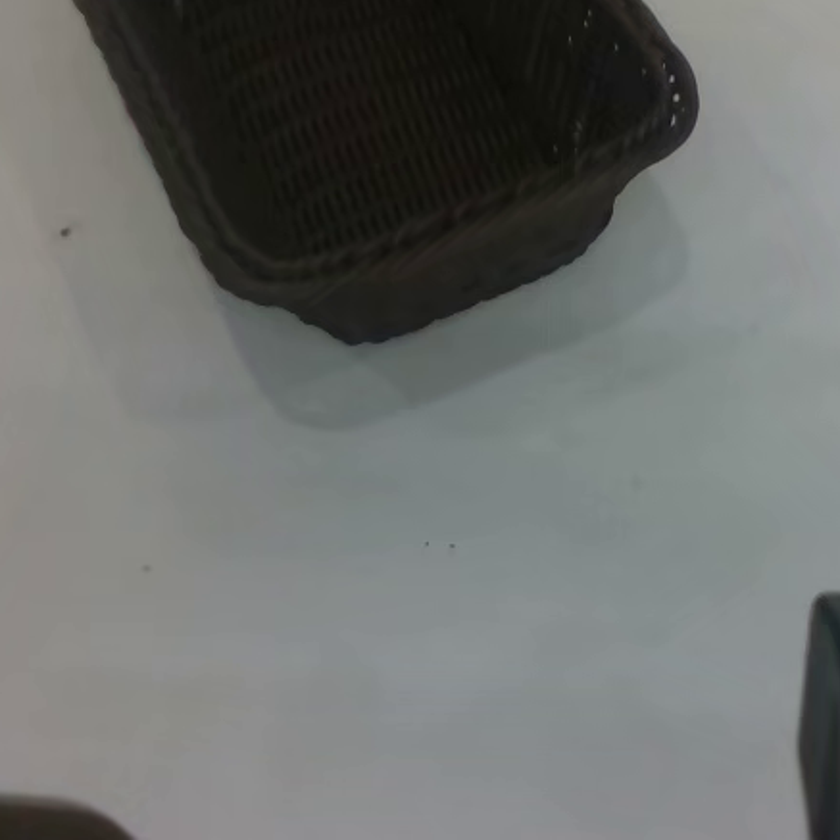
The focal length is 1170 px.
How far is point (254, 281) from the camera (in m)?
0.392
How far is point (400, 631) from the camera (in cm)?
44.2
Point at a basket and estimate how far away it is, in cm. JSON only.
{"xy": [398, 114], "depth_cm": 54.2}
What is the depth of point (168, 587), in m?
0.452
